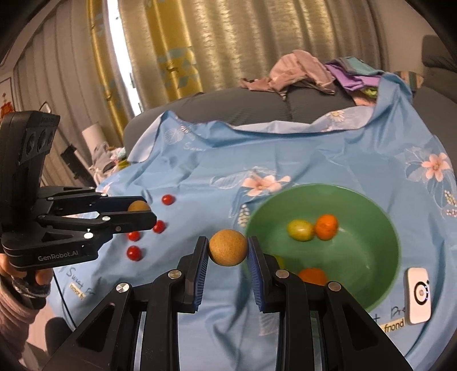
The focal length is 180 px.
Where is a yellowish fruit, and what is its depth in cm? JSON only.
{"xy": [227, 245], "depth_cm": 10.5}
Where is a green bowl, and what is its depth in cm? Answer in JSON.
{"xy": [360, 258], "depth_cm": 19.4}
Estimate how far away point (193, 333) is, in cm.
17.3
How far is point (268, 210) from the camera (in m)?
0.248
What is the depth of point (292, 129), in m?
0.539
